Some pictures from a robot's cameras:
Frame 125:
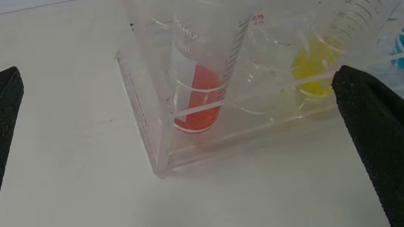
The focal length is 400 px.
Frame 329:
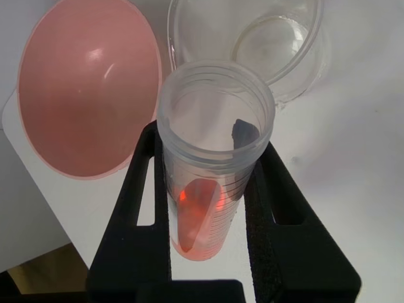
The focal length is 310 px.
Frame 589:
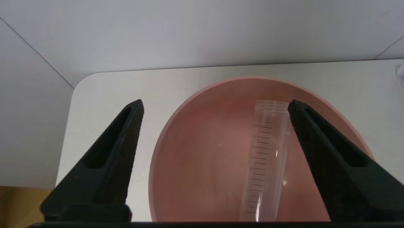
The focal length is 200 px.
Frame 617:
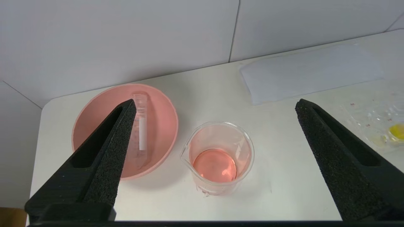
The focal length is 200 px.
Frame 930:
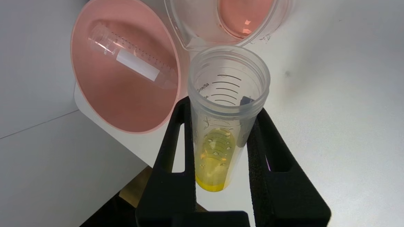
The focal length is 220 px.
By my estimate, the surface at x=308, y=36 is 22.1 cm from the camera.
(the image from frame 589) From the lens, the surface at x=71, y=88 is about 25.5 cm away.
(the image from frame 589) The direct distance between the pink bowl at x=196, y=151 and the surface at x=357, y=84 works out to 22.3 cm.
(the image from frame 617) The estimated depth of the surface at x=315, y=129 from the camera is 10.0 cm.
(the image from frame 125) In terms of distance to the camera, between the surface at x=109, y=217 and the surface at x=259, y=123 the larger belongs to the surface at x=259, y=123.
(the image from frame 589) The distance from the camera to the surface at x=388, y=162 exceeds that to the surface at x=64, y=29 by 3.8 cm.
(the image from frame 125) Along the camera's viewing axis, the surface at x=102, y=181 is 22.1 cm out.
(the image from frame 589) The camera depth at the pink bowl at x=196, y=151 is 18.4 cm.
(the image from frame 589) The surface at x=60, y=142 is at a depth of 39.2 cm.
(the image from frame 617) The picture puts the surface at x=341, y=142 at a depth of 8.4 cm.
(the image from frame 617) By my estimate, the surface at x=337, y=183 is 8.2 cm from the camera.
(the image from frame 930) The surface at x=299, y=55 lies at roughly 23.0 cm from the camera.
